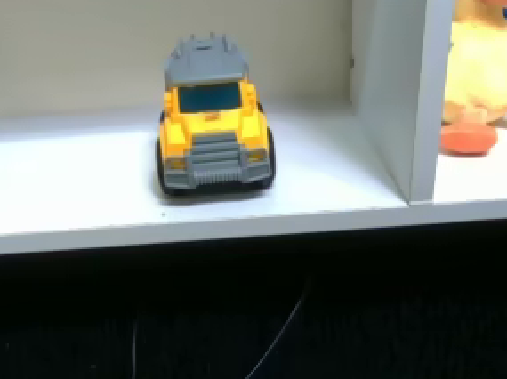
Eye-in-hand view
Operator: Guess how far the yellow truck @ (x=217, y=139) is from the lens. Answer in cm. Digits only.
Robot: 29.9
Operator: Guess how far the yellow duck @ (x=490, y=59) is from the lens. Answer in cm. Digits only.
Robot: 33.6
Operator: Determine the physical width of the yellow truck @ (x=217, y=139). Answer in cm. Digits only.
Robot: 5.5
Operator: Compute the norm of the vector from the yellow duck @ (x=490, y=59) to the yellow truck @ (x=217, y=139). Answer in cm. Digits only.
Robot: 17.0
